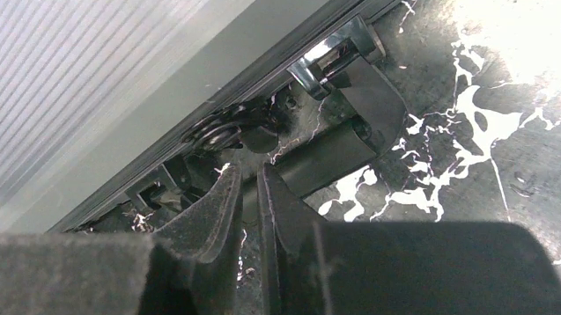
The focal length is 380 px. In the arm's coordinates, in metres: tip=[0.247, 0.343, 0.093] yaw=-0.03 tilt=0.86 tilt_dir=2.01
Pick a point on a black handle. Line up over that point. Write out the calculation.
Black handle: at (321, 157)
Where the gripper would land: (302, 143)
Error right in the image ~ 0.011 m
Error up in the image ~ -0.006 m
Image right, in the arm's axes = (cos(yaw), sin(yaw)) = (cos(-0.03), sin(-0.03)) = (1.000, -0.030)
Image up, in the arm's axes = (-sin(yaw), cos(yaw)) = (0.030, 1.000)
Move = error right * image right + error up * image up = 0.011 * (1.000, -0.030) + (-0.006) * (0.030, 1.000) = (0.011, -0.006) m
New position = tip + move = (0.247, 0.343) + (0.011, -0.006) = (0.258, 0.337) m
Distance to move = sqrt(0.011**2 + (-0.006)**2) = 0.013 m
Lined up before the move (within 0.02 m)? 0.013 < 0.02, so yes
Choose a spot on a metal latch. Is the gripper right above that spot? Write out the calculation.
Metal latch: at (331, 61)
Where the gripper would land: (302, 143)
Error right in the image ~ 0.024 m
Error up in the image ~ 0.042 m
Image right, in the arm's axes = (cos(yaw), sin(yaw)) = (cos(-0.03), sin(-0.03)) = (1.000, -0.030)
Image up, in the arm's axes = (-sin(yaw), cos(yaw)) = (0.030, 1.000)
Move = error right * image right + error up * image up = 0.024 * (1.000, -0.030) + 0.042 * (0.030, 1.000) = (0.025, 0.041) m
New position = tip + move = (0.247, 0.343) + (0.025, 0.041) = (0.272, 0.384) m
Distance to move = sqrt(0.025**2 + 0.041**2) = 0.048 m
Lined up (within 0.02 m)? 0.048 >= 0.02, so no
